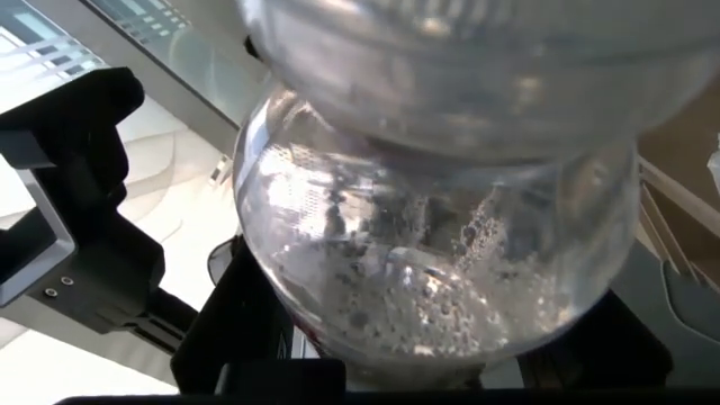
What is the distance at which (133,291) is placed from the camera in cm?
27.9

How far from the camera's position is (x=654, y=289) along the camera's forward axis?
1.05 meters

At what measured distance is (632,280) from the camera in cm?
110.5

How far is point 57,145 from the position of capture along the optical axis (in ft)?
0.63

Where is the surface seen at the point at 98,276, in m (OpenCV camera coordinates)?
(-0.188, 0.055, 0.260)

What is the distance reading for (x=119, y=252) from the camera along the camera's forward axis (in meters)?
0.27

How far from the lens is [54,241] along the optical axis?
240 mm

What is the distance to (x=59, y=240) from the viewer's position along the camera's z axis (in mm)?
238

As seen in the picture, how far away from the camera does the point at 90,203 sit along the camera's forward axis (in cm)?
23.4

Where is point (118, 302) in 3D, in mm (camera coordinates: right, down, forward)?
(-186, 79, 278)

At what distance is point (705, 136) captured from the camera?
0.55 meters

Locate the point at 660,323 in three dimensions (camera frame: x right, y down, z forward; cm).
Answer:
(85.8, 34.7, 100.6)
